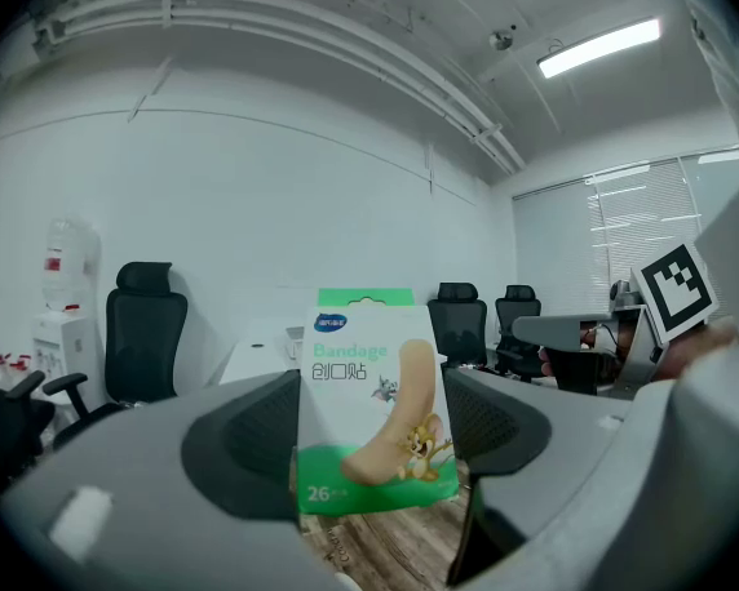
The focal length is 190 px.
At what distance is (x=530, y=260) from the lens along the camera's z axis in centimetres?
199.0

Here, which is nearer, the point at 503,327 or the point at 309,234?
the point at 309,234

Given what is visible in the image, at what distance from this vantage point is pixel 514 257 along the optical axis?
2.140 meters

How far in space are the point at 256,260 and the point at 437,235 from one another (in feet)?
4.974

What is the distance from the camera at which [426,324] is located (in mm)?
102

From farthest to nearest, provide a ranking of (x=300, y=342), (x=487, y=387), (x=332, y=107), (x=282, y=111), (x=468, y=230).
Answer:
1. (x=468, y=230)
2. (x=332, y=107)
3. (x=282, y=111)
4. (x=300, y=342)
5. (x=487, y=387)

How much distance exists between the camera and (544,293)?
6.069 ft

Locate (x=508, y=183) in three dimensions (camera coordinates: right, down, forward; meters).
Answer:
(1.957, -1.548, 2.113)

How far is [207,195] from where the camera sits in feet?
2.703

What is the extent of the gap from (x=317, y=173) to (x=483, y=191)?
7.684 ft

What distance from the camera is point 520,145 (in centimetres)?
185.1

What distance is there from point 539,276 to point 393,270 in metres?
1.931

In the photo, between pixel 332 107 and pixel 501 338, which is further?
pixel 501 338

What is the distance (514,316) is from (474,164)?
2.119 metres

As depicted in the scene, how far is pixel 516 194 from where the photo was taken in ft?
6.699

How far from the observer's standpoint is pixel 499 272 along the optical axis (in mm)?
2374

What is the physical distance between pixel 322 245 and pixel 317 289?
0.280m

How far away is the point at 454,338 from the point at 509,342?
2.615ft

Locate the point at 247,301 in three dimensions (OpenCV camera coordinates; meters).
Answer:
(-0.671, 0.040, 0.980)

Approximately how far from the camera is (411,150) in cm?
157.0

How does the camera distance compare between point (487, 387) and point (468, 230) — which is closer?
point (487, 387)

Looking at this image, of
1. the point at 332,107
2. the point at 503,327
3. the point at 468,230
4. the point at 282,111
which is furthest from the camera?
the point at 468,230

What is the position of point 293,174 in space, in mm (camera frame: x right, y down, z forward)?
(-489, -762, 1064)
